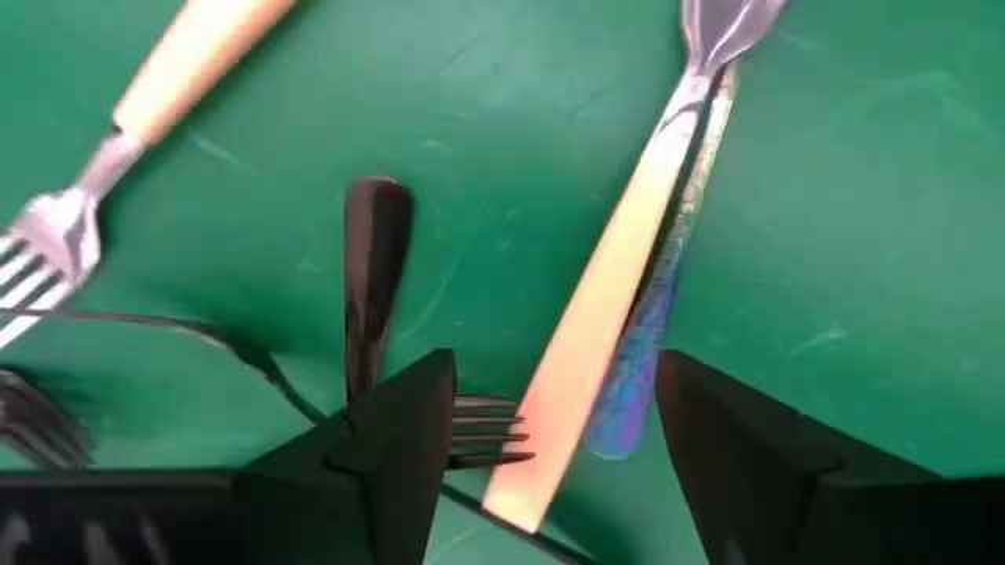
Q: In image coordinates where y increases downward, which object has the smaller y value: the tan-handled fork at pixel 51,245 or the tan handle at pixel 567,382?
a) the tan-handled fork b) the tan handle
A: a
Q: Which way would a fan aimed from the tan handle at pixel 567,382 at the tan-handled fork at pixel 51,245 push the air, left or right as seen by the camera?
a) right b) left
A: b
Q: Where, left or right, would the tan-handled fork at pixel 51,245 be in a left-right mirrored copy of the picture?
a) left b) right
A: b
